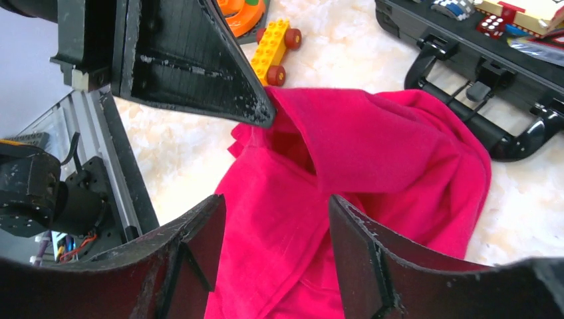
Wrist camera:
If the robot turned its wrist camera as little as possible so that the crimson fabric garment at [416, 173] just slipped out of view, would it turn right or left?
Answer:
left
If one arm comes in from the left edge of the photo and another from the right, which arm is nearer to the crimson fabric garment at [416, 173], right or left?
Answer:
right
